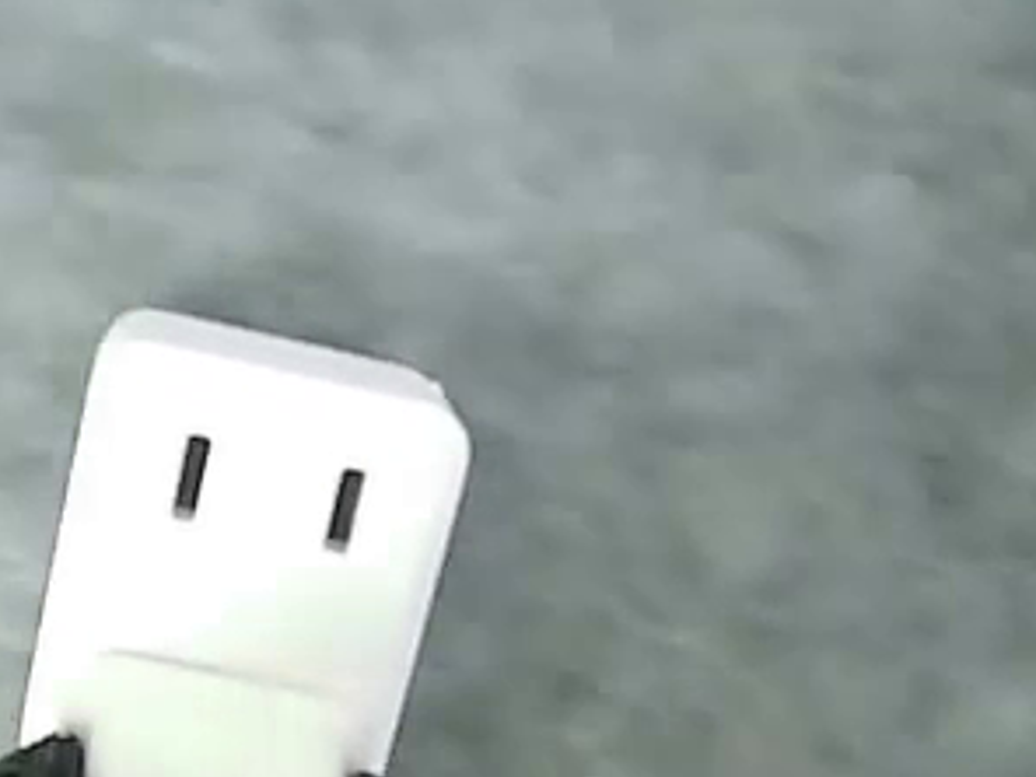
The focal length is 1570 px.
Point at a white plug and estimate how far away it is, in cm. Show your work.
Position in the image: (264, 488)
Endpoints: (32, 667), (391, 748)
Size in the image = sqrt((391 - 32)^2 + (748 - 667)^2) = 368 px
Real size ≈ 3.1 cm
Distance from the camera = focal length * real size / size in the image = 1570 * 3.1 / 368 = 13.2 cm
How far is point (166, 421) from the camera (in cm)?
12.0
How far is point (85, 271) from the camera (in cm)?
13.4
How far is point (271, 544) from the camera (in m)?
0.124
